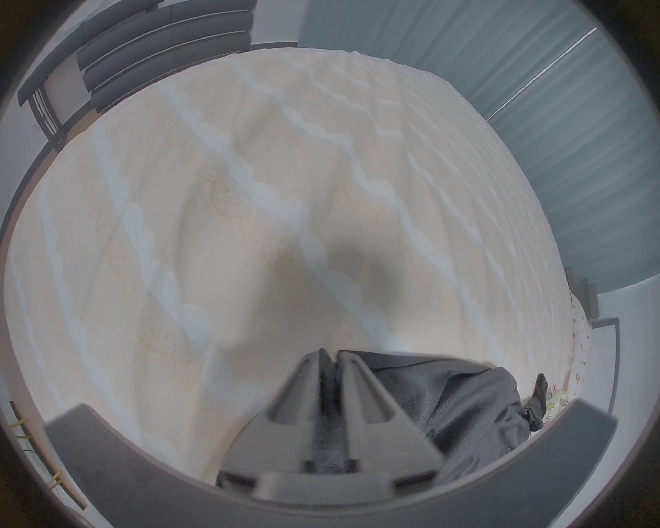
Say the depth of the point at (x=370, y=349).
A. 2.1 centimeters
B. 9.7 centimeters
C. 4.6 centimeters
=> B. 9.7 centimeters
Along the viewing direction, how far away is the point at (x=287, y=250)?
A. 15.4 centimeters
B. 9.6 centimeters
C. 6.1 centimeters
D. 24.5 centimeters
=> B. 9.6 centimeters
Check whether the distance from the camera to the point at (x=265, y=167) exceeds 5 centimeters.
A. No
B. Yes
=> B. Yes
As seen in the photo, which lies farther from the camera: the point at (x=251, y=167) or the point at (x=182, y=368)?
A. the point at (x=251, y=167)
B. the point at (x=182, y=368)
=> A. the point at (x=251, y=167)
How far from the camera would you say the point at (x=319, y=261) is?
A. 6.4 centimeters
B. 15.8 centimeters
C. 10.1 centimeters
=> C. 10.1 centimeters
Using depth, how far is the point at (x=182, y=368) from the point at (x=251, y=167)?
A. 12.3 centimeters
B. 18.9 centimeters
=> A. 12.3 centimeters
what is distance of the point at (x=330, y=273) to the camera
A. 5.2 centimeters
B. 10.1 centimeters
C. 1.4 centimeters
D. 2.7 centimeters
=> B. 10.1 centimeters
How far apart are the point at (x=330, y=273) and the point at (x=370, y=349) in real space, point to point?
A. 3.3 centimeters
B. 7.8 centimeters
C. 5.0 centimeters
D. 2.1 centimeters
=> C. 5.0 centimeters
